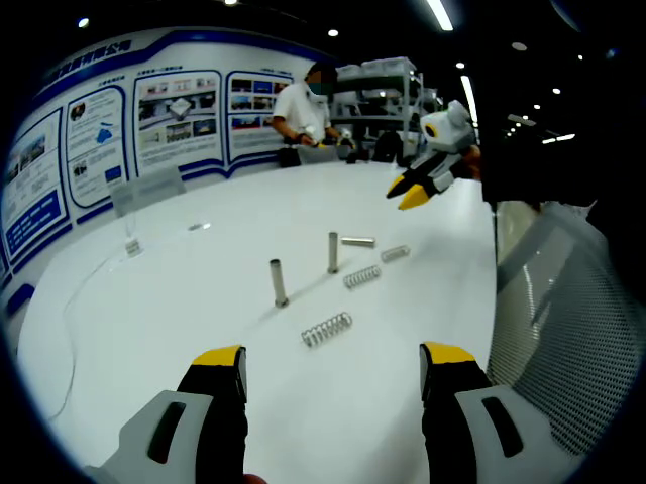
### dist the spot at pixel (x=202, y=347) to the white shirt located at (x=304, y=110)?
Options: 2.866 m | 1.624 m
1.624 m

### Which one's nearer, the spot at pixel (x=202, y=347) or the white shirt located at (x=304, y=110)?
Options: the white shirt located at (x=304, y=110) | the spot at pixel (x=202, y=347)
the spot at pixel (x=202, y=347)

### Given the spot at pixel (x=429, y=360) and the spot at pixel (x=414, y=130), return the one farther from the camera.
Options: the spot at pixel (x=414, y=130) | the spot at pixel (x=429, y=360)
the spot at pixel (x=414, y=130)

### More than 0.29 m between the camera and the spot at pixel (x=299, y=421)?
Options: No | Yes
No

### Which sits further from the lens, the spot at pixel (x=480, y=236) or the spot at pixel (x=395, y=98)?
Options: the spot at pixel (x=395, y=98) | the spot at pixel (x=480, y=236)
the spot at pixel (x=395, y=98)

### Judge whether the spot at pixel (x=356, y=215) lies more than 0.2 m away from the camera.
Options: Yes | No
Yes

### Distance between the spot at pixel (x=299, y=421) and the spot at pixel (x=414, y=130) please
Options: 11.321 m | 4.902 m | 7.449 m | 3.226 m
3.226 m

